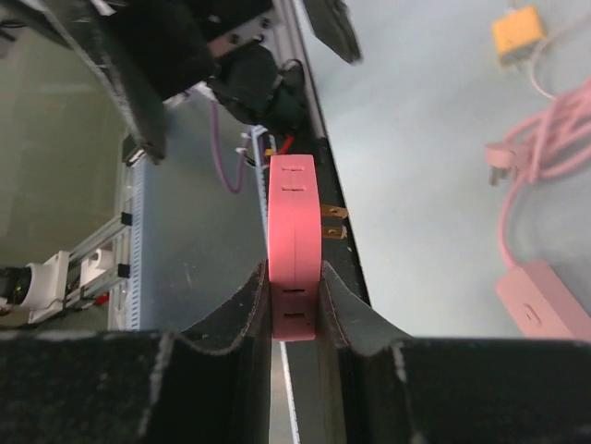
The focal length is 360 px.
Could you estimate how far the spot at (28,80) is from the camera? Roughly is fine. Write numbers in words. -> Sixty-five inches.
Does the spot at (239,326) lie beyond 7 inches of the camera? -> No.
What depth does the camera see the spot at (290,317) at? Roughly is fine. Write numbers in words. -> Five inches.
